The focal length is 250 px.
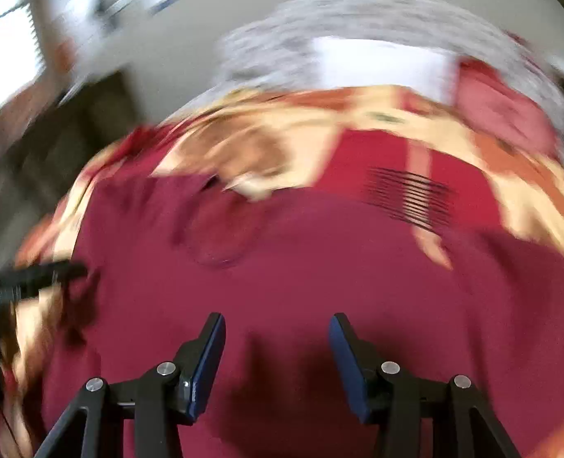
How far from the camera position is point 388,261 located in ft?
0.554

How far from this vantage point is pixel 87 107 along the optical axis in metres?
1.558

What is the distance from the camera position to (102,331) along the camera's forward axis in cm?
19.3

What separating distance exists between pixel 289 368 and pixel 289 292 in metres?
0.057

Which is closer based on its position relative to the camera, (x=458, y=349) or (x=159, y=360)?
(x=458, y=349)

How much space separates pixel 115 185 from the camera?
11.44 inches

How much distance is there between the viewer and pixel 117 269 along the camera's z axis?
23.1 centimetres

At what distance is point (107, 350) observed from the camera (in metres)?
0.179

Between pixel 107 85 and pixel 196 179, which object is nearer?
pixel 196 179

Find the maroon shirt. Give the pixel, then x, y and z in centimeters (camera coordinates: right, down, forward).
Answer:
[312, 251], at (2.4, 1.7, 19.4)

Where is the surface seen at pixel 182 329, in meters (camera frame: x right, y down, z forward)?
(-0.083, 0.082, 0.186)

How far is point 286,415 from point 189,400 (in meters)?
0.103

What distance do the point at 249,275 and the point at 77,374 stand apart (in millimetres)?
212

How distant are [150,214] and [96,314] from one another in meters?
0.127

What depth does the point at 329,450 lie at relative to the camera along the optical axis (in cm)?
10.9

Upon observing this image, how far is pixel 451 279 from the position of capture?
150 mm

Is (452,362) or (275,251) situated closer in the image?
(452,362)

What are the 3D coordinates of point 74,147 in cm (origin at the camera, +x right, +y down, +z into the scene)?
(-188.4, -82.4, 166.4)
